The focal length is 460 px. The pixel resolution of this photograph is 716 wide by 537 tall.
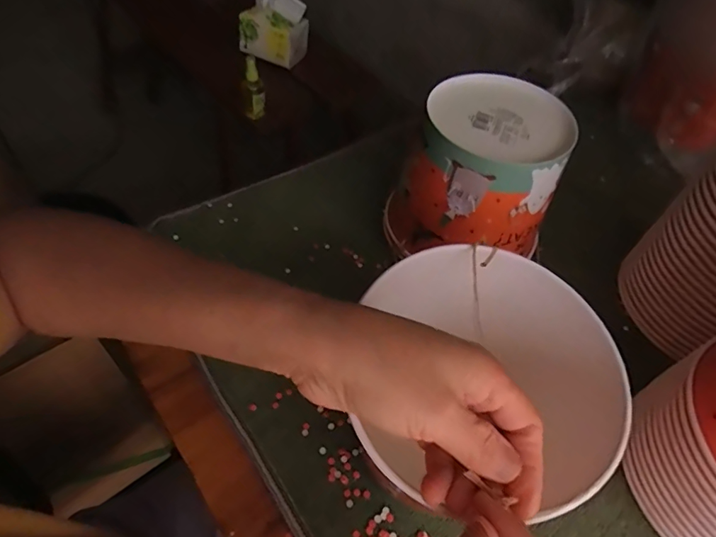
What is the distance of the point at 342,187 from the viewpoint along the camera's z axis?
1.698ft

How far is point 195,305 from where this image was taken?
0.715 ft

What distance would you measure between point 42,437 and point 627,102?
81.1 cm

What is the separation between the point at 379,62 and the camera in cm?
131.9

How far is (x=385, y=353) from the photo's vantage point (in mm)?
197

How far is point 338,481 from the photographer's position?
35.0 cm

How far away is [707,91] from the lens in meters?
0.547

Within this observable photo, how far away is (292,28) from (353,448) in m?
0.923

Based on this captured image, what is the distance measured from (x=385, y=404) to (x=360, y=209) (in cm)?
34.4

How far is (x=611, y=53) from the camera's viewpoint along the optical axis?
638 mm

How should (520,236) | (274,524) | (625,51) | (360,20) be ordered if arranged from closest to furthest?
(274,524), (520,236), (625,51), (360,20)

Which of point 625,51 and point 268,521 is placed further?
point 625,51

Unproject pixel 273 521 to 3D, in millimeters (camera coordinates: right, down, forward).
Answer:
(-61, 183, 336)

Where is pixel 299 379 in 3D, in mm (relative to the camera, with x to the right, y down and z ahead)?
(-27, 51, 214)

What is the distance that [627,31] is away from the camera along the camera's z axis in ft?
2.071

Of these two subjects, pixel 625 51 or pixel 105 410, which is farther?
pixel 625 51

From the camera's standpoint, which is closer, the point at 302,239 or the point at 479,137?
the point at 479,137

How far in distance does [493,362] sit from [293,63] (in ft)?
3.279

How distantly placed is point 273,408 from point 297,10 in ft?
3.013

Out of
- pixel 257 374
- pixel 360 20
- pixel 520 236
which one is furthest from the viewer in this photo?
pixel 360 20

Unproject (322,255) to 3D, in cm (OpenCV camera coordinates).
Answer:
(-3.7, -1.4, 48.0)

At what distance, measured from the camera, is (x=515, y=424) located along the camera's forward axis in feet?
0.728

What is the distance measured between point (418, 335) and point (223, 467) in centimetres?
23.2
